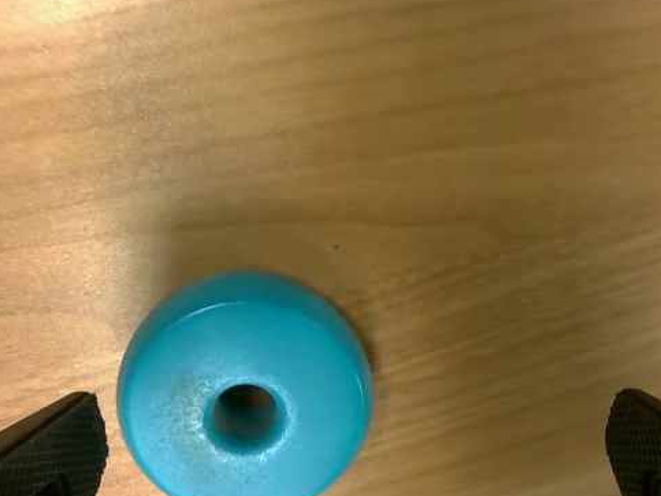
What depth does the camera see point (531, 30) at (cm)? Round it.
13 cm from the camera.
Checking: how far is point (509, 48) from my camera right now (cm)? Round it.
About 13 cm from the camera.
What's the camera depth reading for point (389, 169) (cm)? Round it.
It's roughly 14 cm from the lens.
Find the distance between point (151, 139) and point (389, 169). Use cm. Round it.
That's roughly 6 cm.
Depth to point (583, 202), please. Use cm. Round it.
It's roughly 14 cm from the lens.
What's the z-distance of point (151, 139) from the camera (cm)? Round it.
Roughly 13 cm.
